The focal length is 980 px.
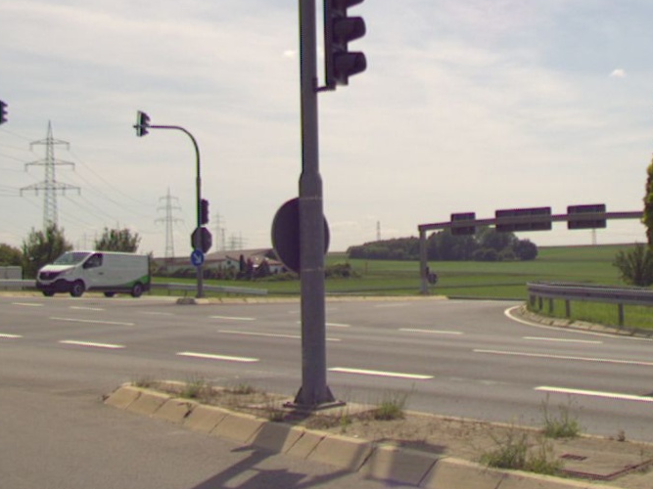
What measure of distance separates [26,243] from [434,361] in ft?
210

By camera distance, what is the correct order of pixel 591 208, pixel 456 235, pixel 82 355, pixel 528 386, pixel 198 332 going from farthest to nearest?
pixel 456 235
pixel 591 208
pixel 198 332
pixel 82 355
pixel 528 386

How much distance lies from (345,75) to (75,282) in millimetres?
33998

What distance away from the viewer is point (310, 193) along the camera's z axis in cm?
762

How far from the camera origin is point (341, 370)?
1273cm

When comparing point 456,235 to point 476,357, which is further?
point 456,235

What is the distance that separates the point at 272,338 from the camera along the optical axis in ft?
59.6

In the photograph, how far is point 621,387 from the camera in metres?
11.0

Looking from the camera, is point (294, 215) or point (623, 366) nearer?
point (294, 215)

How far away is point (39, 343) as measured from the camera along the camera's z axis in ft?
54.0

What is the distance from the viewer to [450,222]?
79.8 metres

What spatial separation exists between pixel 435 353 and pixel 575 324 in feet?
28.2

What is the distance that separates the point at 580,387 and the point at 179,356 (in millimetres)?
6146

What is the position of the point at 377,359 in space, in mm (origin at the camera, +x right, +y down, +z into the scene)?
(741, 1631, 14278)

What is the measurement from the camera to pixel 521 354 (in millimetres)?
15322

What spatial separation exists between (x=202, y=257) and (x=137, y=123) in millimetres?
5651

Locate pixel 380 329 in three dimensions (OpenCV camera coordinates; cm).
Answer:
(122, 186, 2218)

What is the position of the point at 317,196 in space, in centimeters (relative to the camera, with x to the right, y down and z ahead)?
(-7, -37, 763)

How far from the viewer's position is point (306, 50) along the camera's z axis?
7.69 metres

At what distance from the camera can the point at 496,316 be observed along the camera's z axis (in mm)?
28707

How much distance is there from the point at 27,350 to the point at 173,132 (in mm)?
19431

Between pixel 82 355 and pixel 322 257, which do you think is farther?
pixel 82 355

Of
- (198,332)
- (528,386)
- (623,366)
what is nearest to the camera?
(528,386)
